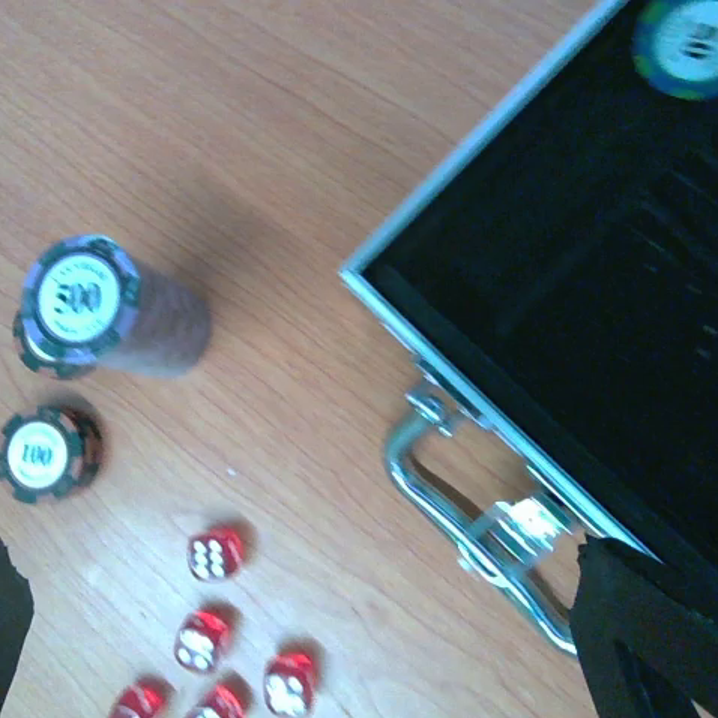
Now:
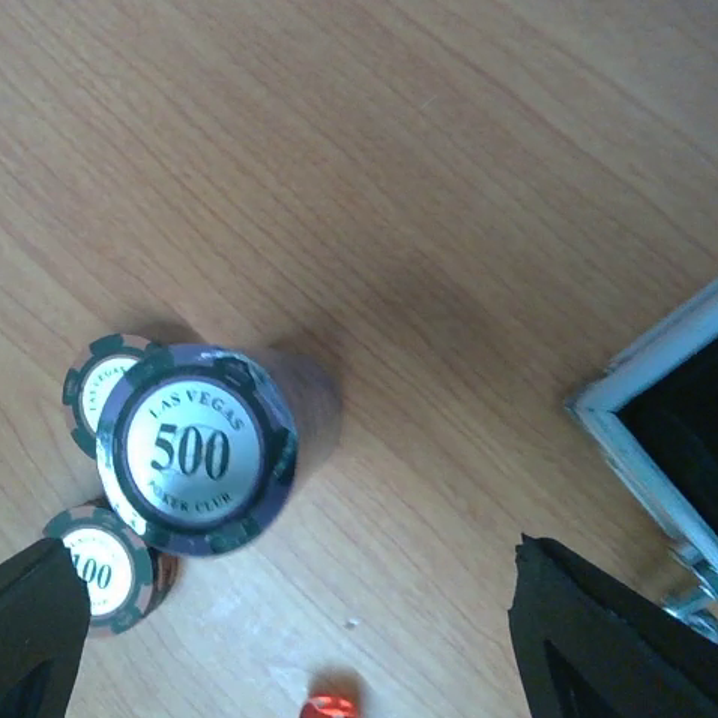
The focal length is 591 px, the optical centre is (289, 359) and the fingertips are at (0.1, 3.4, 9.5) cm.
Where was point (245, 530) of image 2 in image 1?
[111, 339]
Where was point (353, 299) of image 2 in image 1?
[212, 244]
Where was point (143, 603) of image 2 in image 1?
[76, 471]
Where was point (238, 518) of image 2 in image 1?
[107, 333]
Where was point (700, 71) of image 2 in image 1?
[415, 74]
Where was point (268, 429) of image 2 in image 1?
[121, 276]
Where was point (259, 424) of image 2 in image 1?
[116, 274]
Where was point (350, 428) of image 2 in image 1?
[217, 332]
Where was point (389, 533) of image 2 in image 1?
[249, 403]
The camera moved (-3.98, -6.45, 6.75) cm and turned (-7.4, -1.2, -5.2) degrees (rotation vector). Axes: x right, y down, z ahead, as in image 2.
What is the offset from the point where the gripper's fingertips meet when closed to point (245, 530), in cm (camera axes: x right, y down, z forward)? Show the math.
Match in image 1: (111, 339)
Lens distortion: small
Without the rotation = (111, 339) rotated by (7.4, 1.2, 5.2) degrees = (128, 247)
Shift in y = 247 − 530 = -283 px
Pixels from centre = 247 − 359 = -112 px
Depth = (focal length × move down − pixels from centre × move ahead) / shift = (591 × (-6.45) − (-112) × 6.75) / (-283) = (-3811.95 − (-756)) / (-283) = -3055.95 / (-283) = 10.8 cm
Right of the camera = (x − centre x) × depth / focal length = (245 − 289) × 10.8 / 591 = -0.8 cm
Down from the camera = (y − centre y) × depth / focal length = (530 − 359) × 10.8 / 591 = 3.1 cm
Offset = (right, down, depth) − fingertips = (-0.8, 3.1, 10.8) − (0.1, 3.4, 9.5) = (-0.9, -0.3, 1.3) cm
If I closed now, would that point be between the fingertips? maybe
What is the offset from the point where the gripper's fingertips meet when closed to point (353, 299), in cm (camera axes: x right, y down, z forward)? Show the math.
Match in image 1: (212, 244)
Lens distortion: small
Without the rotation = (212, 244) rotated by (7.4, 1.2, 5.2) degrees = (237, 156)
Shift in y = 156 − 299 = -143 px
Pixels from centre = 156 − 359 = -203 px
Depth = (focal length × move down − pixels from centre × move ahead) / shift = (591 × (-6.45) − (-203) × 6.75) / (-143) = (-3811.95 − (-1370.25)) / (-143) = -2441.7 / (-143) = 17.1 cm
Right of the camera = (x − centre x) × depth / focal length = (353 − 289) × 17.1 / 591 = 1.9 cm
Down from the camera = (y − centre y) × depth / focal length = (299 − 359) × 17.1 / 591 = -1.7 cm
Offset = (right, down, depth) − fingertips = (1.9, -1.7, 17.1) − (0.1, 3.4, 9.5) = (1.8, -5.1, 7.6) cm
If I closed now, would that point be between the fingertips? no
